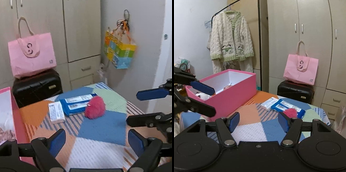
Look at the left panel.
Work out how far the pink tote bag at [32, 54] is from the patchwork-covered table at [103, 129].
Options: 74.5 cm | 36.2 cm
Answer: 74.5 cm
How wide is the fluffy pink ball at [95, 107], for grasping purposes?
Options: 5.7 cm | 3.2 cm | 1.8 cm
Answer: 5.7 cm
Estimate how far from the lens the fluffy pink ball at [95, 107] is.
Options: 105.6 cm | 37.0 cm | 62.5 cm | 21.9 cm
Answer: 37.0 cm
